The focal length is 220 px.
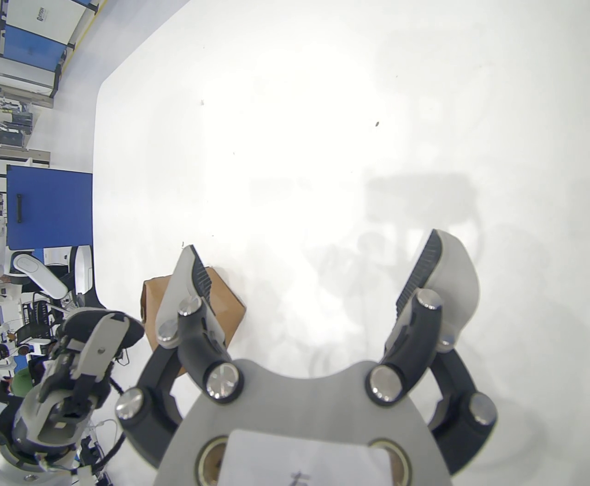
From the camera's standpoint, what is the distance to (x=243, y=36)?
0.845 ft

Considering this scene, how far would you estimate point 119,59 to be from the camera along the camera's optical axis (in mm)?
2250

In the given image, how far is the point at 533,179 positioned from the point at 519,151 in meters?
0.020

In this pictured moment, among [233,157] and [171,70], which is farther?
[171,70]

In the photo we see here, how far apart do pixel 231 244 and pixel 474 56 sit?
279 mm

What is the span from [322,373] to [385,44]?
0.296m

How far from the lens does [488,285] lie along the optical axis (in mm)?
142

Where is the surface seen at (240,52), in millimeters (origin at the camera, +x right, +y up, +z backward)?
(-75, 224, -260)

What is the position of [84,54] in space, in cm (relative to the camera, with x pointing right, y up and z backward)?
(-362.5, 296.8, -317.4)

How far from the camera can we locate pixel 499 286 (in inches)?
5.46

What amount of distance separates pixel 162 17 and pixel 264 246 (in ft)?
8.843

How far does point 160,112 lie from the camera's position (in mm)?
370

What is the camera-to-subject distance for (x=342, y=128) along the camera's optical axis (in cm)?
19.4

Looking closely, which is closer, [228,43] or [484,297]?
[484,297]

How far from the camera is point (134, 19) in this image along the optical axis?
208.0 centimetres

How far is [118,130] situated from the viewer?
0.476 m

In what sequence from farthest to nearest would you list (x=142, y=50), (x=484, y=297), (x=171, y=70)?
(x=142, y=50), (x=171, y=70), (x=484, y=297)

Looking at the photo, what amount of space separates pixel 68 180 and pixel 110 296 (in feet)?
3.440

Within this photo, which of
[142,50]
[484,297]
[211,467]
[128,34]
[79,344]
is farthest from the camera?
[128,34]

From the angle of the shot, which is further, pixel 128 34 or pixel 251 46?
pixel 128 34

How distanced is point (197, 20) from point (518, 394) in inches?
21.92

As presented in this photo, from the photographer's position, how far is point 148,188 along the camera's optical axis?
0.395m

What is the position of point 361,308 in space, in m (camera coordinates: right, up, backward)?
(0.052, -0.064, -0.189)
